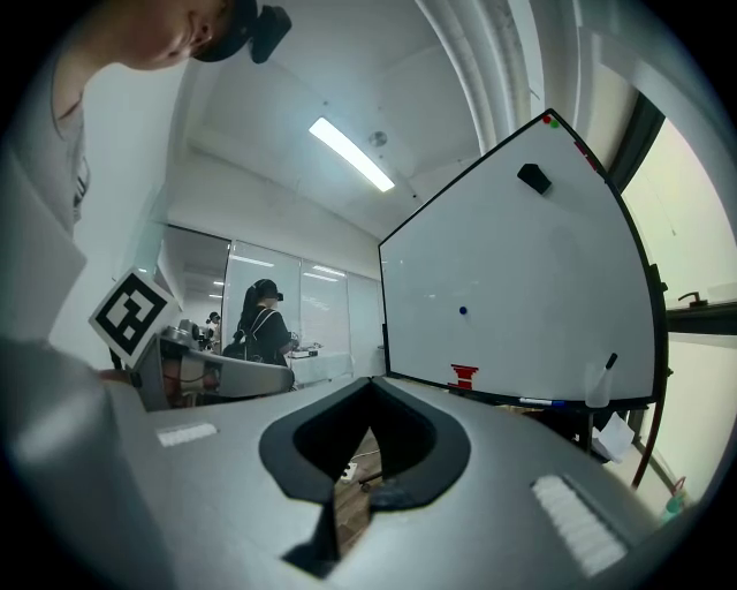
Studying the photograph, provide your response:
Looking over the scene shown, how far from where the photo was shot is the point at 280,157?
6.434 ft

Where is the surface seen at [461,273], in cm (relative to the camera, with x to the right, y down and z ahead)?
(36.5, -7.5, 65.2)

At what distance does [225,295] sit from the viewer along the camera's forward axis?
1.871 m

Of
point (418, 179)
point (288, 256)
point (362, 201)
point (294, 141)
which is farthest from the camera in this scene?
point (362, 201)

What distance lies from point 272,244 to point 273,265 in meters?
0.333

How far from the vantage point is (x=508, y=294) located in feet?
1.578

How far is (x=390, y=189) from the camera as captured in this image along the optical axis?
2.727 m

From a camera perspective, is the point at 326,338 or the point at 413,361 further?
the point at 326,338

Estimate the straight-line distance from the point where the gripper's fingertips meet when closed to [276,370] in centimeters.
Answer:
8.7

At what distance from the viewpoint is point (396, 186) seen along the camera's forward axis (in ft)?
8.671

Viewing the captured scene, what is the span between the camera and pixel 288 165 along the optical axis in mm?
2125

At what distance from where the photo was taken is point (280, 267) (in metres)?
2.555

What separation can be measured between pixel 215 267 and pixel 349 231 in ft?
8.733

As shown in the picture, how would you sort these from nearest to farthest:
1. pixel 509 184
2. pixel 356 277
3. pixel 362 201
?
pixel 509 184 < pixel 362 201 < pixel 356 277

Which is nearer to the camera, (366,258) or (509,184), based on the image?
(509,184)

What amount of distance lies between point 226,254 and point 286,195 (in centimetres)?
144.5

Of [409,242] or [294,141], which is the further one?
[294,141]

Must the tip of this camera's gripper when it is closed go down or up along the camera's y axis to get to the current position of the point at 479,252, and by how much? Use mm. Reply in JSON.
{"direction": "up", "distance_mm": 199}

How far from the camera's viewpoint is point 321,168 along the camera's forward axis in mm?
2275

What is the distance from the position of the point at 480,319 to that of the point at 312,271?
2.869 metres

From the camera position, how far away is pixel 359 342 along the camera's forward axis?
3.533m

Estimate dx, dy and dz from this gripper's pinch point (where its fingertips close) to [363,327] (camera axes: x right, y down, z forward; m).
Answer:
(-0.149, 0.714, 3.585)

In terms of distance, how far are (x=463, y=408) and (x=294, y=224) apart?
3.258m

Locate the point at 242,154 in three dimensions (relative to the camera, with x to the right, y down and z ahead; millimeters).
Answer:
(-1847, -1980, 1768)

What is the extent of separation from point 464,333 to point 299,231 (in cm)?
300.1

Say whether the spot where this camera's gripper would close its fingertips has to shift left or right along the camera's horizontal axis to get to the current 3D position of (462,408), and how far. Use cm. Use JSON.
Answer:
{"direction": "right", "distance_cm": 4.7}

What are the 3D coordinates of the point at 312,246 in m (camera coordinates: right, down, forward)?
(-1.053, -0.842, 3.015)
